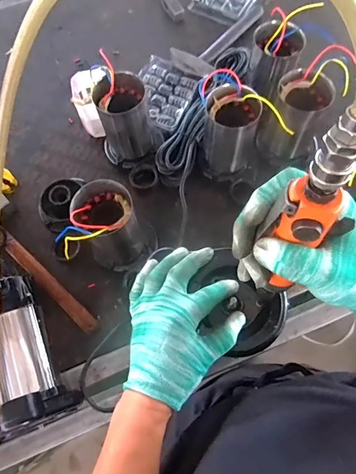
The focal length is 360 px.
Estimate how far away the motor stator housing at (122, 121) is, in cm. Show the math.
Endpoints: (115, 73), (143, 157)
True size ≈ 16.7 cm
Size in the image = √((143 − 115)² + (157 − 73)²) = 89 px
Depth = focal length × true size / size in the image = 360 × 16.7 / 89 = 67.6 cm
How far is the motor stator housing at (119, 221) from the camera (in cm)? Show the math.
Endpoints: (84, 185), (134, 263)
True size ≈ 15.8 cm
Size in the image = √((134 − 84)² + (263 − 185)²) = 93 px
Depth = focal length × true size / size in the image = 360 × 15.8 / 93 = 61.2 cm
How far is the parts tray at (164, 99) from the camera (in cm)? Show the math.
Endpoints: (193, 78), (163, 132)
True size ≈ 13.5 cm
Size in the image = √((193 − 163)² + (132 − 78)²) = 62 px
Depth = focal length × true size / size in the image = 360 × 13.5 / 62 = 78.4 cm
